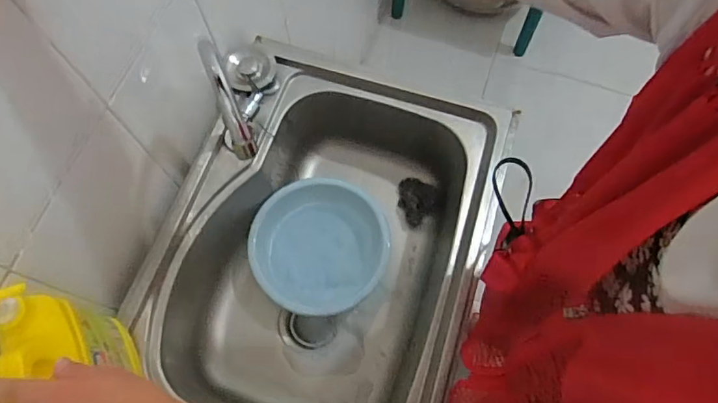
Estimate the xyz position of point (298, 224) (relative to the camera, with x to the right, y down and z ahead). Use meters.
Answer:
(-0.104, 0.039, 0.876)

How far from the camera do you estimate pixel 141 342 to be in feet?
2.181

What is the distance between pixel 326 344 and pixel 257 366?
0.377ft

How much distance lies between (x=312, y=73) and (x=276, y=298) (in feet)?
1.192

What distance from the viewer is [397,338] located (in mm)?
844

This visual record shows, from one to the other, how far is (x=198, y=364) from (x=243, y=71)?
46.6 cm

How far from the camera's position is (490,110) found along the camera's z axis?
2.590 ft

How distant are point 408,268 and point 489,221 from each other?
20.2 centimetres

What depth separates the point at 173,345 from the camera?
31.64 inches

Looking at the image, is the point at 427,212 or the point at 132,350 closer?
the point at 132,350

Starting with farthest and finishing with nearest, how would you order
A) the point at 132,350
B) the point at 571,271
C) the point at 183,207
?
1. the point at 183,207
2. the point at 132,350
3. the point at 571,271

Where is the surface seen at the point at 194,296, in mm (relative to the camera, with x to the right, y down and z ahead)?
(-268, 155, 840)

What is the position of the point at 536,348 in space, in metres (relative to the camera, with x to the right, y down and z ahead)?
(0.154, 0.127, 0.446)

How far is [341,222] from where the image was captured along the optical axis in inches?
35.15

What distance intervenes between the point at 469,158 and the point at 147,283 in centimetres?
50.6

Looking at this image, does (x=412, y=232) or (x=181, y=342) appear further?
(x=412, y=232)

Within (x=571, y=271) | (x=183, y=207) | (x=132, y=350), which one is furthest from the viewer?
(x=183, y=207)

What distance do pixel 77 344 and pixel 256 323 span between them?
36.4 cm

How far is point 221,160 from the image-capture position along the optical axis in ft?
2.514

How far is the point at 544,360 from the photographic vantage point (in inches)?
16.79

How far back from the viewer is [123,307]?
706 mm

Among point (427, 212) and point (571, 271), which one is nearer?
point (571, 271)

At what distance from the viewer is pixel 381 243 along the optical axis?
2.857 feet
